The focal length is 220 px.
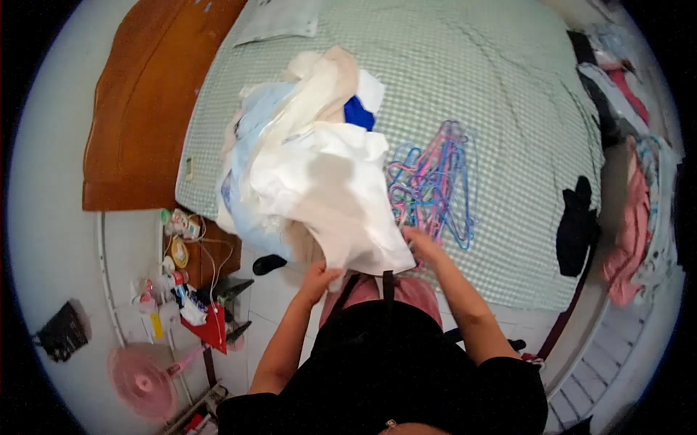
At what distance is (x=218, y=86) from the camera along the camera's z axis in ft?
2.749

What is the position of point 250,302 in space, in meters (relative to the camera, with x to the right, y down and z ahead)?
(-0.731, 0.652, 1.451)

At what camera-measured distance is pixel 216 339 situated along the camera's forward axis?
1.024 meters

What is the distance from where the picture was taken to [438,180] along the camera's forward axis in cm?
71.3

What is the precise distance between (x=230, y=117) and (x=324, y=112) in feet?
1.611

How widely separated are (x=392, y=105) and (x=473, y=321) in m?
0.732

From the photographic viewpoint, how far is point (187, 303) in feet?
3.204

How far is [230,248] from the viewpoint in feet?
3.903

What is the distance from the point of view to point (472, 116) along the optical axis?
678 mm

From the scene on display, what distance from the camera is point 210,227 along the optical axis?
3.272 ft

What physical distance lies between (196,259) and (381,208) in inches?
40.08

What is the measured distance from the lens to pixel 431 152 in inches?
28.17

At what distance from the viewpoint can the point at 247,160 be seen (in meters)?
0.717

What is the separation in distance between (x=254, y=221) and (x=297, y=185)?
23.3cm

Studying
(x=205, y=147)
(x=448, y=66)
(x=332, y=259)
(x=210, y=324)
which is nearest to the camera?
(x=332, y=259)

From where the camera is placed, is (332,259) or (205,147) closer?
(332,259)

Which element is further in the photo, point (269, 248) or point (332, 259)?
point (269, 248)

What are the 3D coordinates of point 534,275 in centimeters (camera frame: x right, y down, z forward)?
(76.2, 24.9, 66.3)

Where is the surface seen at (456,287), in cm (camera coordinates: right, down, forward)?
(22.2, 15.0, 40.9)

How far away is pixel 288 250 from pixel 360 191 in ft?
1.127

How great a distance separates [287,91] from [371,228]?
594 millimetres

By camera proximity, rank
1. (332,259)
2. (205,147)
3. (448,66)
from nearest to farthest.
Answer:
(332,259), (448,66), (205,147)
